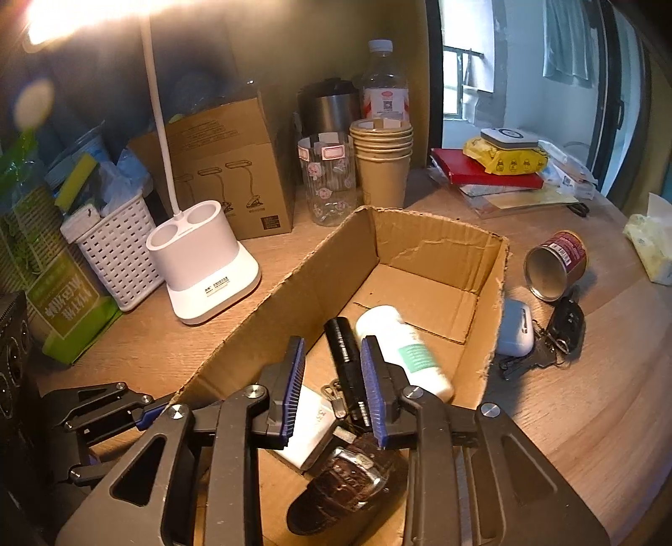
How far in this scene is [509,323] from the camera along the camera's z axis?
16.7 centimetres

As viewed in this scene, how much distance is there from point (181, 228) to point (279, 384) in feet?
0.691

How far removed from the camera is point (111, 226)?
195 mm

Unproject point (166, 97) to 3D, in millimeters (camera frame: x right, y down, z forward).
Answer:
(-224, -240, 233)

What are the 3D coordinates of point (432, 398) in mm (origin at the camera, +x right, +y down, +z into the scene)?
(33, 41, 74)

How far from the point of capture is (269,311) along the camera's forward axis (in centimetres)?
15.6

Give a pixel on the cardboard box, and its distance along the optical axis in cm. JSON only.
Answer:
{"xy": [424, 251], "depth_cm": 21.7}

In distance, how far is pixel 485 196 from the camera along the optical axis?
323 millimetres

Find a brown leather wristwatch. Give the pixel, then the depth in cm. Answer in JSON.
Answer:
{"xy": [343, 486], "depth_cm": 7.6}

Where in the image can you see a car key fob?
(568, 323)

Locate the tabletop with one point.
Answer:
(588, 399)

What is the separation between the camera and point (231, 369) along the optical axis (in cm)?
13.9

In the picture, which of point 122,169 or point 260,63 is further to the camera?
point 260,63

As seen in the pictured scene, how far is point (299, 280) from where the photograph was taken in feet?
0.566

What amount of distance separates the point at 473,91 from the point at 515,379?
2.276 meters

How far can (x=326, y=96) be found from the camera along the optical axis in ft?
0.911

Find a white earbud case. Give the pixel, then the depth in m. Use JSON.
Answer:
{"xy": [513, 329], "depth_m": 0.163}

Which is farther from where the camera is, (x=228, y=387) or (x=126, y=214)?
(x=126, y=214)

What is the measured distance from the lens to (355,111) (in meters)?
0.300

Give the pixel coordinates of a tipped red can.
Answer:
(556, 264)

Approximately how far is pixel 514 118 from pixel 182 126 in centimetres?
248.7

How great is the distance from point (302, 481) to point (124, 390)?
130 mm

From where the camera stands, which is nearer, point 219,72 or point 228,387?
point 228,387
